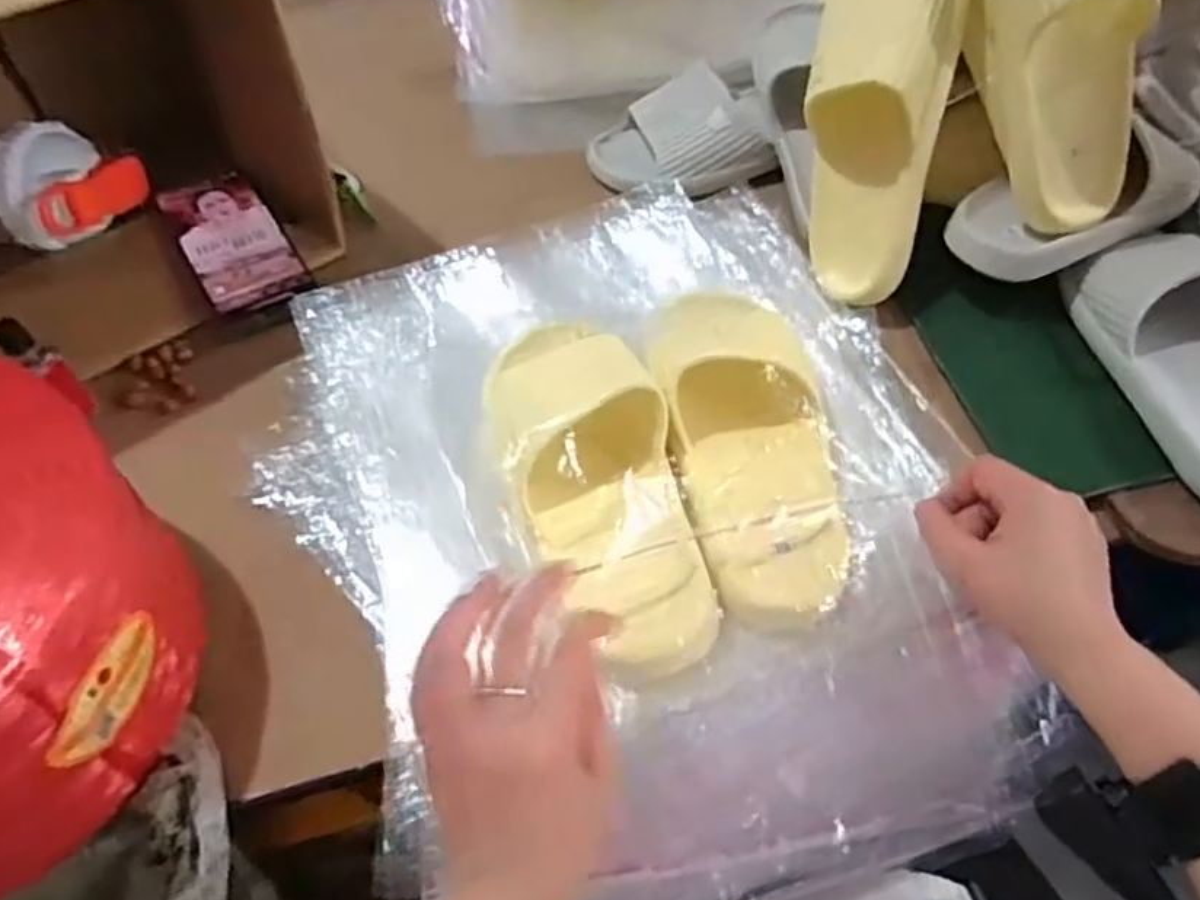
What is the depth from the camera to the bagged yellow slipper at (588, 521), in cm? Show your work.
Edge pixels: (534, 331), (688, 670)
True span across the line of sight ≈ 21.7 cm
Span in the image = √((688 − 534)² + (670 − 331)²) = 372 px
Focal length ≈ 880 px
Depth = focal length × true span / span in the image = 880 × 21.7 / 372 = 51.3 cm
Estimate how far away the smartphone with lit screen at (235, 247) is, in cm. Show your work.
Edge pixels: (201, 183), (268, 304)
True span across the line of sight ≈ 11.1 cm
Span in the image = √((268 − 201)² + (304 − 183)²) = 138 px
Depth = focal length × true span / span in the image = 880 × 11.1 / 138 = 70.8 cm
